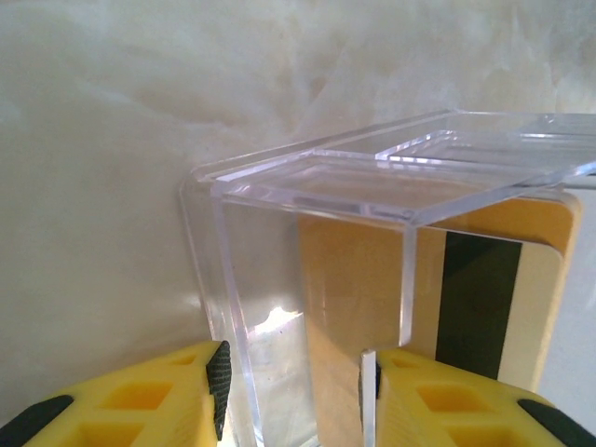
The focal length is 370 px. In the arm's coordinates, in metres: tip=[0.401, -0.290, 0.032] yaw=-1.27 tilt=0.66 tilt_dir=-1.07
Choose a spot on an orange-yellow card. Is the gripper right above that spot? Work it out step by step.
Orange-yellow card: pixel (354, 279)
Going straight down, the gripper lands at: (266, 335)
Error right in the picture: about 0.006 m
Error up in the picture: about 0.026 m
Picture right, in the arm's axes = (cos(yaw), sin(yaw)) = (cos(-1.27), sin(-1.27)) = (0.296, -0.955)
Picture up, in the arm's axes = (-sin(yaw), cos(yaw)) = (0.955, 0.296)
Move = error right * picture right + error up * picture up = 0.006 * (0.296, -0.955) + 0.026 * (0.955, 0.296) = (0.027, 0.002) m
Goal = tip + move = (0.401, -0.290) + (0.027, 0.002) = (0.428, -0.288) m
Distance to move = sqrt(0.027^2 + 0.002^2) = 0.027 m
Lined up (within 0.02 m)? 0.027 >= 0.02, so no
